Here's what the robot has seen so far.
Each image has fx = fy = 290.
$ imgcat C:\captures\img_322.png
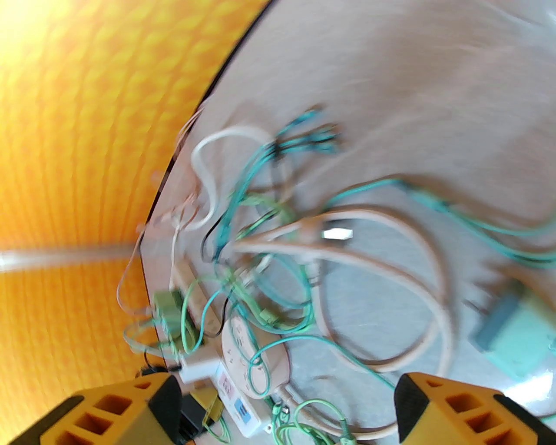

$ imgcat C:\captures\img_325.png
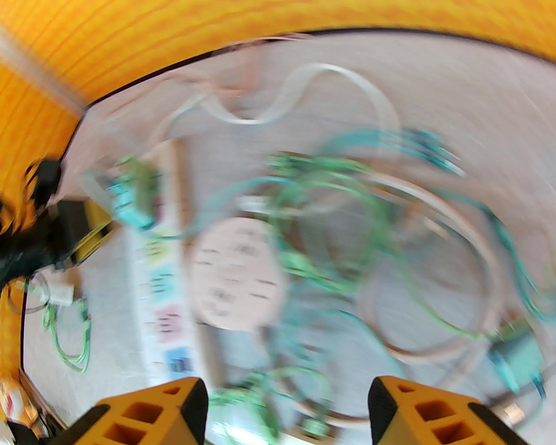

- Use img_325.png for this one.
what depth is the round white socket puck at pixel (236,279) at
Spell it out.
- Twenty-five centimetres.
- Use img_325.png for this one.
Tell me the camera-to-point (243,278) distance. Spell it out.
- Twenty-five centimetres.
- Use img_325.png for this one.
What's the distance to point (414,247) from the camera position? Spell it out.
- Twenty-three centimetres.
